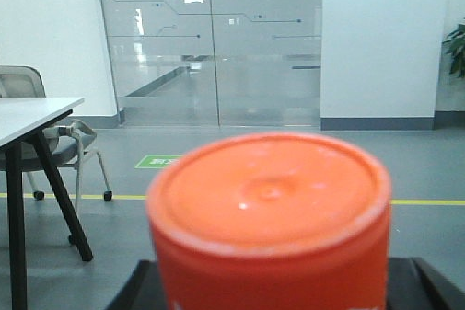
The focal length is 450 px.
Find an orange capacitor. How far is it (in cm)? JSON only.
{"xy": [272, 264], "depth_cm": 6.8}
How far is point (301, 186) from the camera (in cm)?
8.3
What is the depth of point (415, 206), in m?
2.49
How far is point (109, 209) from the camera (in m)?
2.56
